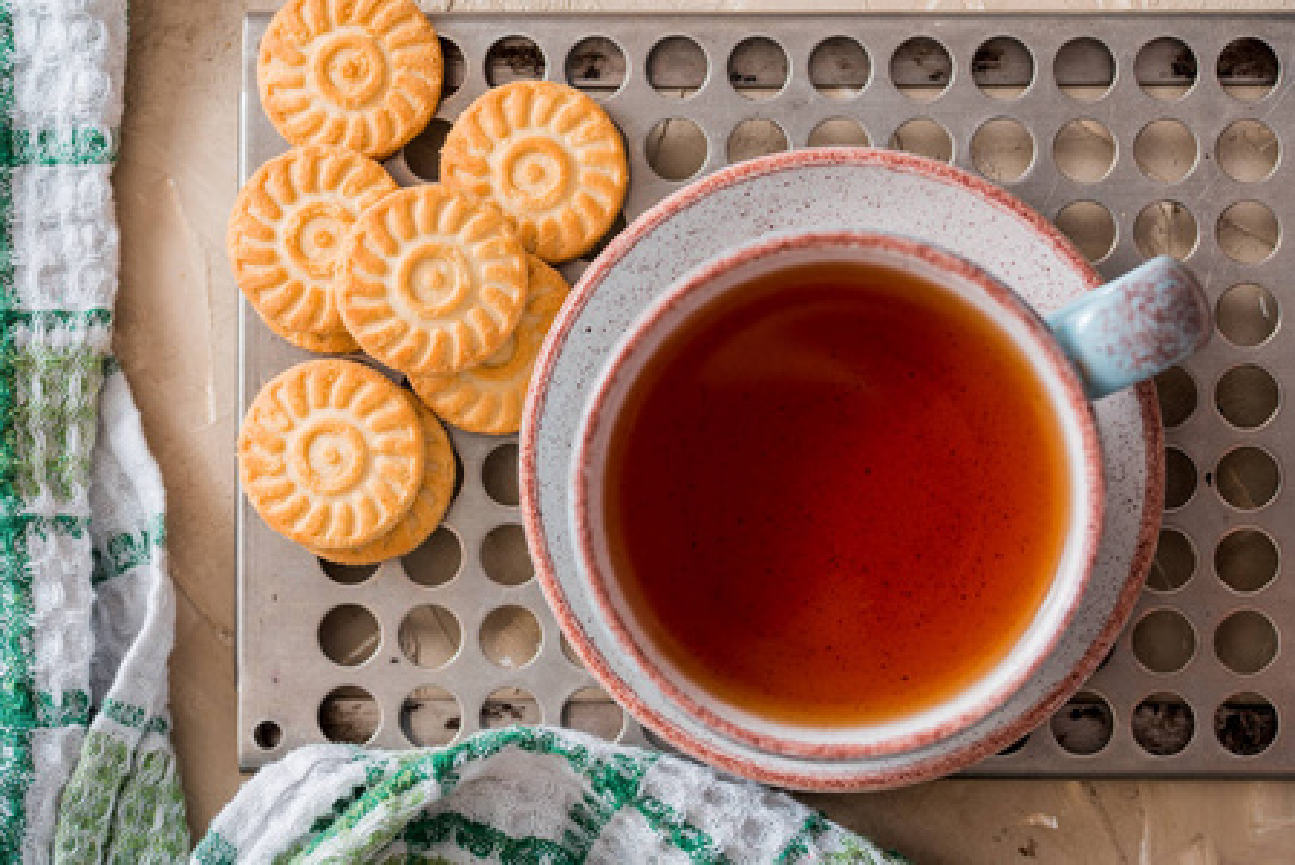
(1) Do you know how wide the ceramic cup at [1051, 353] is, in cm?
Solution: About 9.3 centimetres across.
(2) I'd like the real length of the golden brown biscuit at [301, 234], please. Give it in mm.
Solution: It comes to about 42 millimetres.
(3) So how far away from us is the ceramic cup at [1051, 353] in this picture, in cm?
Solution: Maybe 35.1 centimetres.
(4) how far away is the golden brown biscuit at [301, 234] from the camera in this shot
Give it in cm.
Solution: It's roughly 43.6 centimetres from the lens.
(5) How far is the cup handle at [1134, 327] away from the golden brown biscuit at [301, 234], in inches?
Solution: I'd say 7.5 inches.
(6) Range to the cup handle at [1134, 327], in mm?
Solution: I'd estimate 343 millimetres.
